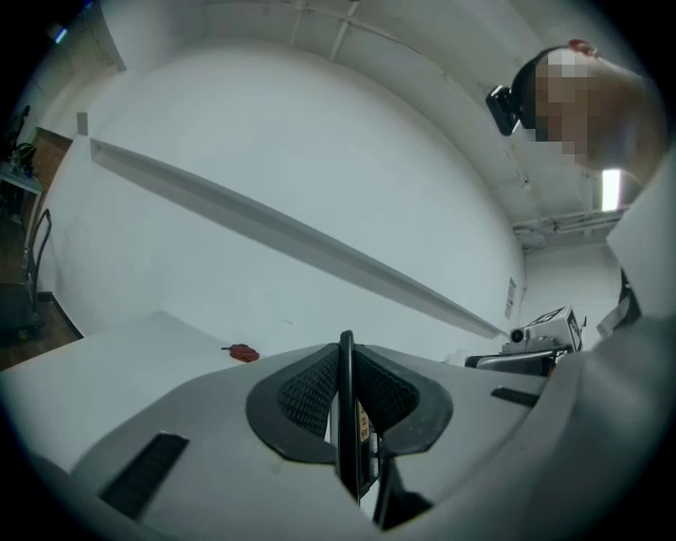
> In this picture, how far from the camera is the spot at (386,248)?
roughly 29.9 inches
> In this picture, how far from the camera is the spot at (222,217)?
roughly 26.0 inches
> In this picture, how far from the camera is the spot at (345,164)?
roughly 27.4 inches
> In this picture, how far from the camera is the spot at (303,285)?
roughly 30.9 inches
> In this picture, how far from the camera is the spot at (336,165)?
roughly 26.9 inches
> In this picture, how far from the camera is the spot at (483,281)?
roughly 43.0 inches
